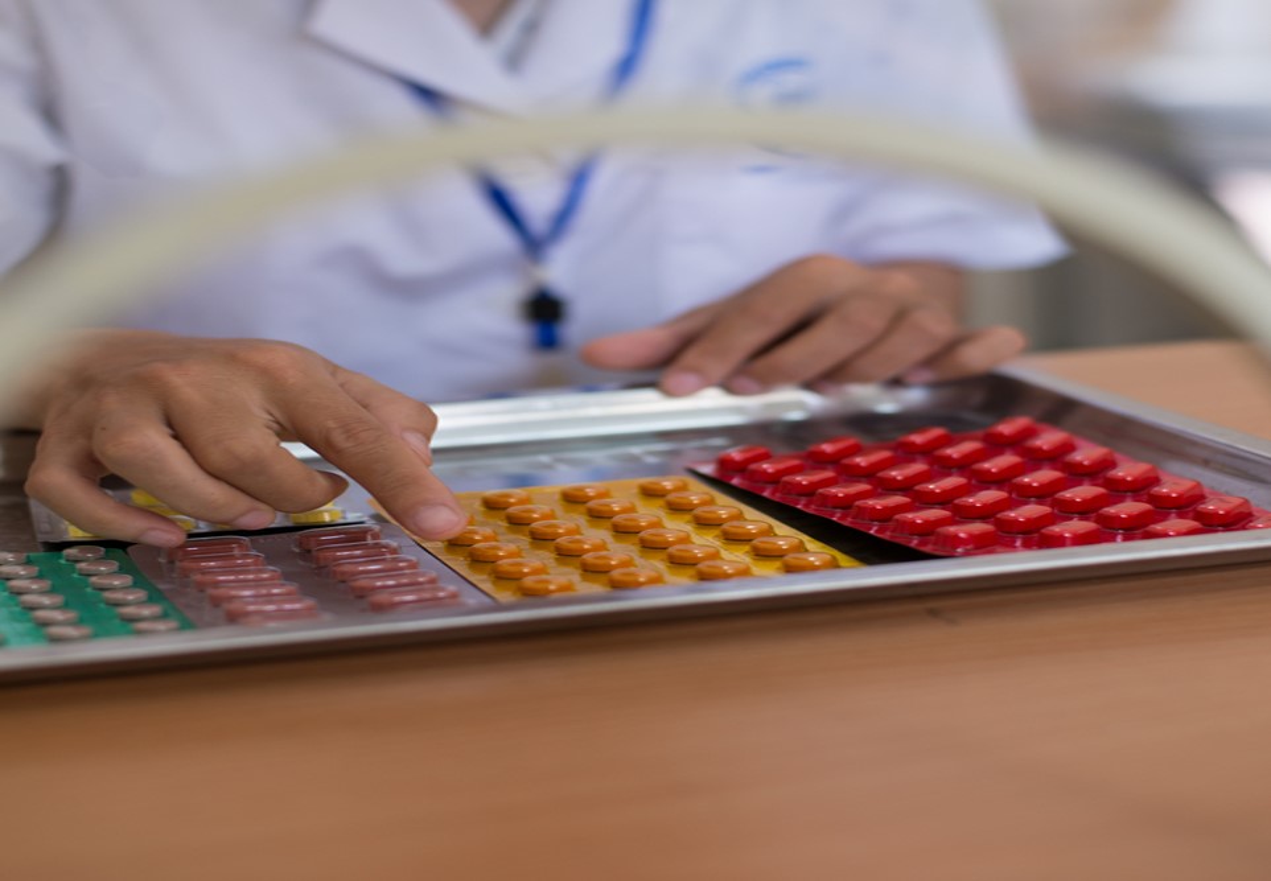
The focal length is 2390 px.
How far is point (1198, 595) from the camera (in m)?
0.547
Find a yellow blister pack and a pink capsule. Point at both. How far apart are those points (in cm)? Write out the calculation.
Yellow blister pack: at (618, 540), depth ~ 57.5 cm
Pink capsule: at (411, 597), depth ~ 52.6 cm
Difference across the image ~ 4.6 cm
Depth difference = 57.5 - 52.6 = 4.9 cm
Total distance = sqrt(difference across the image**2 + depth difference**2) = sqrt(4.6**2 + 4.9**2) = 6.7 cm
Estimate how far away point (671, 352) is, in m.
0.746
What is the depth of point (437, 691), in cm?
50.4
